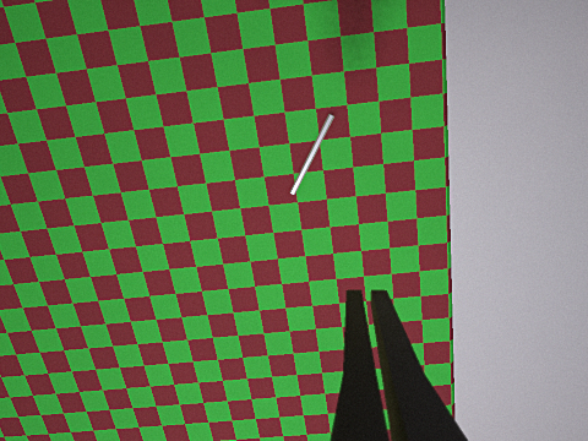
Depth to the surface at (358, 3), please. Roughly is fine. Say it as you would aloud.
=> Twenty-one centimetres
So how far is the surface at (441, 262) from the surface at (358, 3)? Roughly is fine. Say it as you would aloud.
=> Sixteen centimetres
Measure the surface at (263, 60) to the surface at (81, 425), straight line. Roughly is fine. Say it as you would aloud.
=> Thirty centimetres
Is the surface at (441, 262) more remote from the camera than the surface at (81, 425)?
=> No
